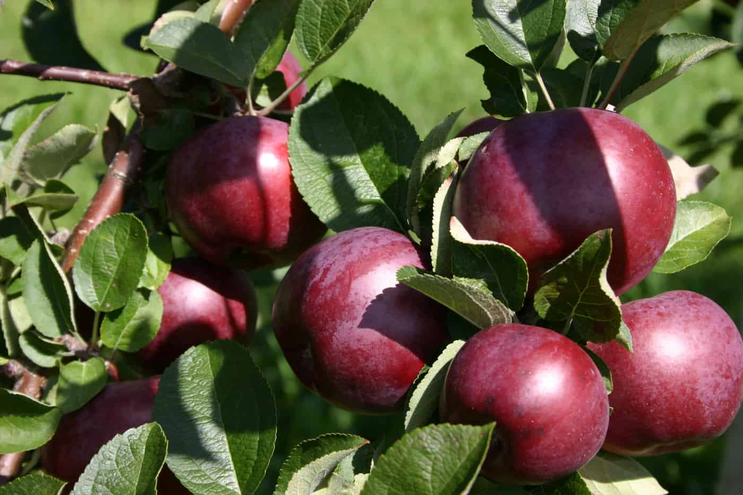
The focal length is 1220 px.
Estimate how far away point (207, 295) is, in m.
0.580
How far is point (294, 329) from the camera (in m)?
0.484
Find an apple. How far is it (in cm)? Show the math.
Position in the image: (571, 190)
Opposite edges: (462, 174), (674, 206)
Apparent span = √((674 − 462)² + (206 − 174)²) = 214 px
Physical span ≈ 7.8 cm
Depth = focal length × physical span / apparent span = 1220 × 7.8 / 214 = 44.5 cm
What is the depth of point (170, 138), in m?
0.563
